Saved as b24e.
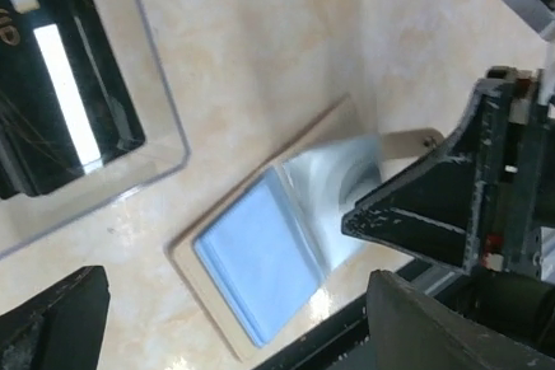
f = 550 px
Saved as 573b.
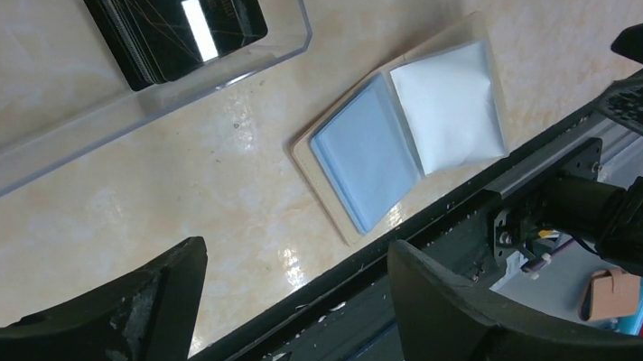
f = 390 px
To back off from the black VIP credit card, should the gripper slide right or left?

Right

